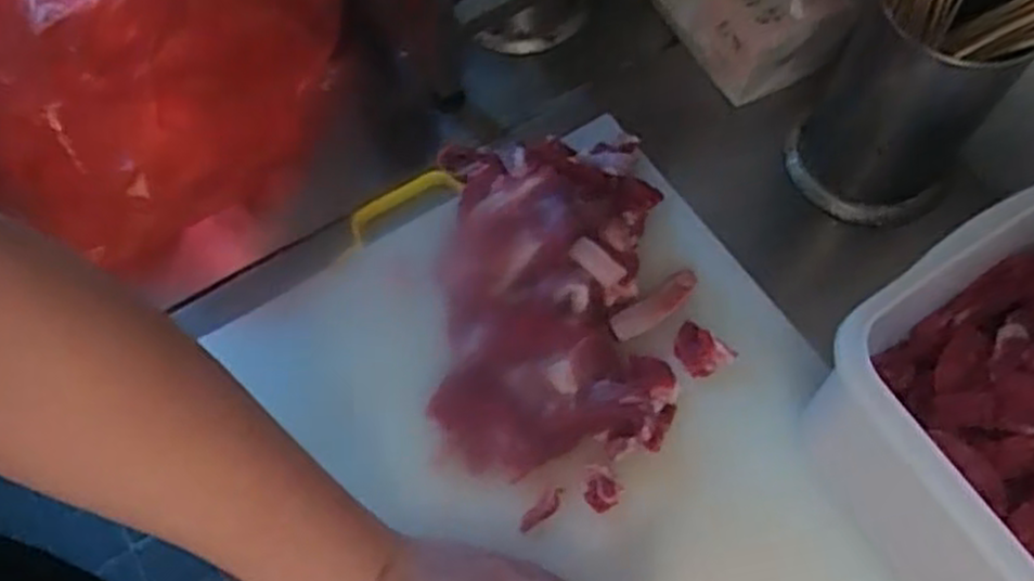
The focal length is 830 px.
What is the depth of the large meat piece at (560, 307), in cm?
54.6
